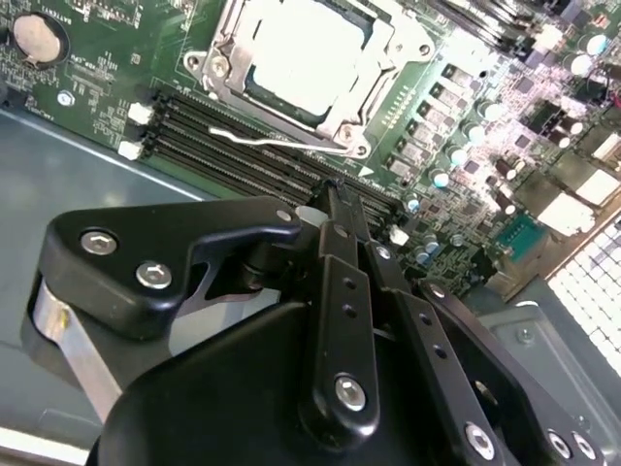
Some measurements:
Of the surface at (72, 256) and the surface at (317, 35), the one with the larger depth is the surface at (317, 35).
The camera's distance to the cpu @ (306, 53) comes out to 174 mm.
Between the surface at (322, 404) and the surface at (125, 193), the nearer to the camera turns out to be the surface at (322, 404).
